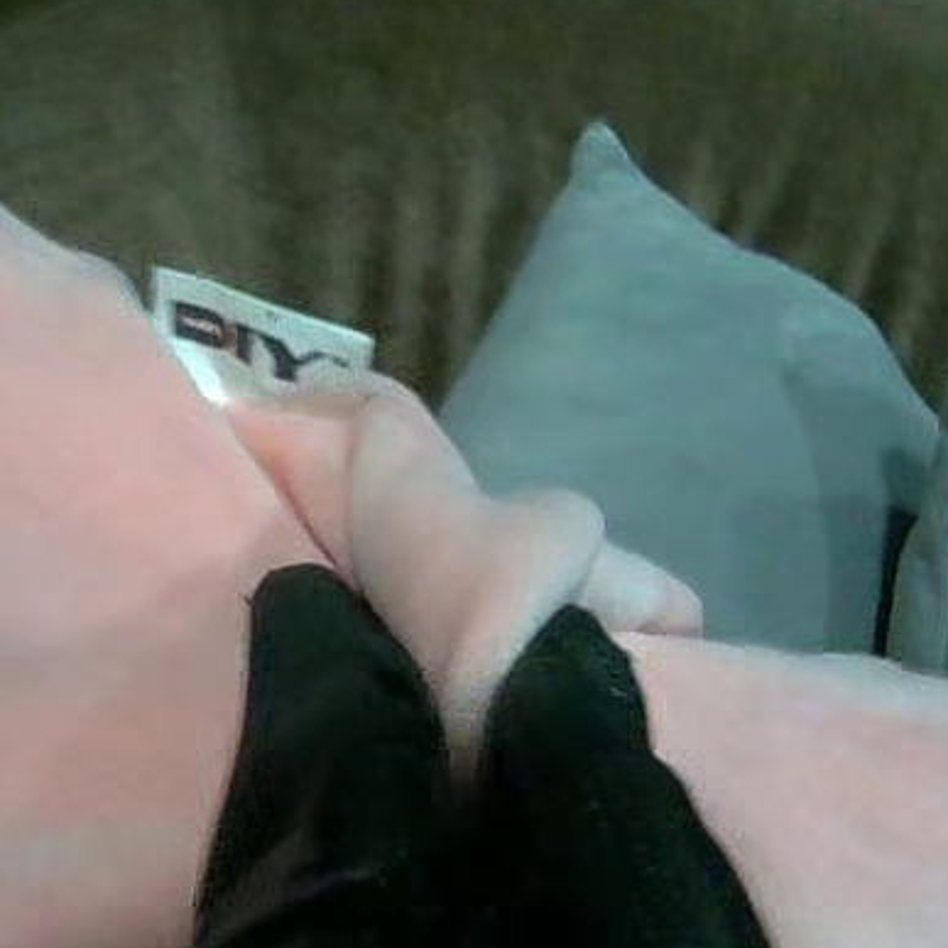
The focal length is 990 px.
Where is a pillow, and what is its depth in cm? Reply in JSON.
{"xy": [660, 371], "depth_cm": 36.3}
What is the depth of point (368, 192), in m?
0.417
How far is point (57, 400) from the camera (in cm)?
12.0
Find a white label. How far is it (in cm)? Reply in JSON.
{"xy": [219, 327], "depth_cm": 40.5}
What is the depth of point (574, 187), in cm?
40.8
